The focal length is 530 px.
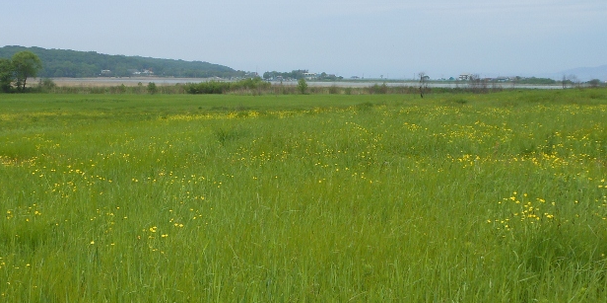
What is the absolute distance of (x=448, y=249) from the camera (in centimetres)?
461

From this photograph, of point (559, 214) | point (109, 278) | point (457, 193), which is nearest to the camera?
point (109, 278)

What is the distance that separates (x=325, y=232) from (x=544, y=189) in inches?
140

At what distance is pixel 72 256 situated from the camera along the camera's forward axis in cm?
460

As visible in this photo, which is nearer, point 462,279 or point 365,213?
point 462,279

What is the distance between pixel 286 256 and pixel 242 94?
76580 mm

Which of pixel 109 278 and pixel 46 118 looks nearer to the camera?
pixel 109 278

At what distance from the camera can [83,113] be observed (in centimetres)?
3989

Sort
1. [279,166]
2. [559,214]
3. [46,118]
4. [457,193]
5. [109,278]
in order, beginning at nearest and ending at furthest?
1. [109,278]
2. [559,214]
3. [457,193]
4. [279,166]
5. [46,118]

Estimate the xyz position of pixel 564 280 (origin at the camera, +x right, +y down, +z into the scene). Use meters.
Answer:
(1.93, 0.96, 3.98)

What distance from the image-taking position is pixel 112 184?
8.17 metres

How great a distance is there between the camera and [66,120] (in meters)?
31.9

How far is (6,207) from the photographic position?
6.50 meters

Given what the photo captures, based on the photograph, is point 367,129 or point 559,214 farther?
point 367,129

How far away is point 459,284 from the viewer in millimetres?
3904

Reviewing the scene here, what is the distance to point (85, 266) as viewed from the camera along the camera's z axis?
14.1ft

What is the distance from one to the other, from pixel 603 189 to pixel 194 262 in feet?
18.3

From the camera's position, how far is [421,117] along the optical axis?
20.6 meters

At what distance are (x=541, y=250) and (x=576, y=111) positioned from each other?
788 inches

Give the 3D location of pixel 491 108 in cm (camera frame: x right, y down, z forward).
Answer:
(944, -215, 2735)

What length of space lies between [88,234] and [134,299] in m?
1.89

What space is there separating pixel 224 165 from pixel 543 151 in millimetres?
6915

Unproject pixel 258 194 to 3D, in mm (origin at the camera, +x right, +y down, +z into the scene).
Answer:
(-602, 582, 7018)
